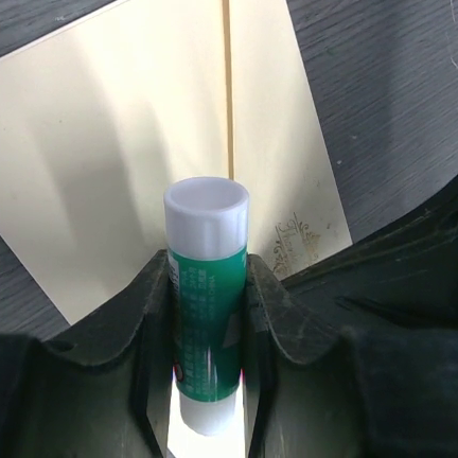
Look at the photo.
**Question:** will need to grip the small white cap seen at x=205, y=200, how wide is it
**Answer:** approx. 1.8 cm

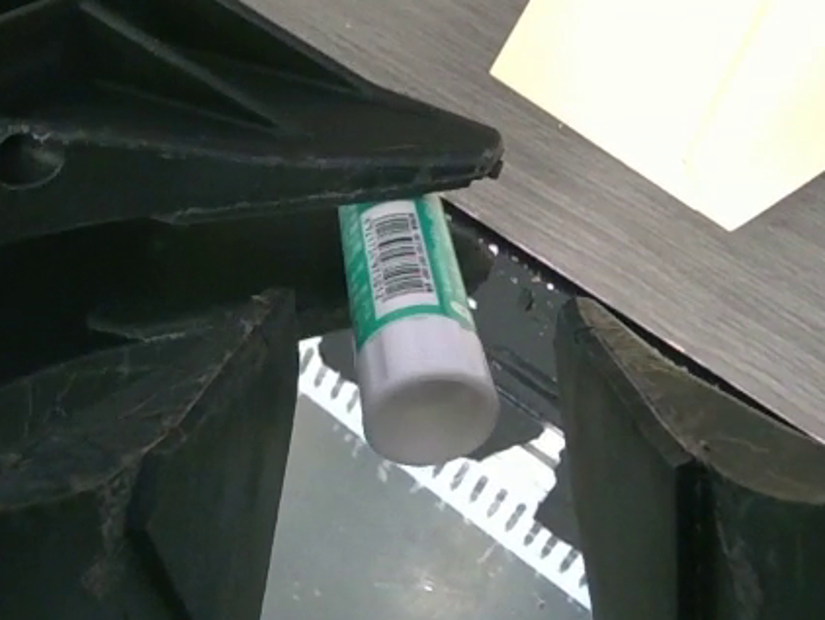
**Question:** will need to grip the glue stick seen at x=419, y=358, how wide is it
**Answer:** approx. 1.8 cm

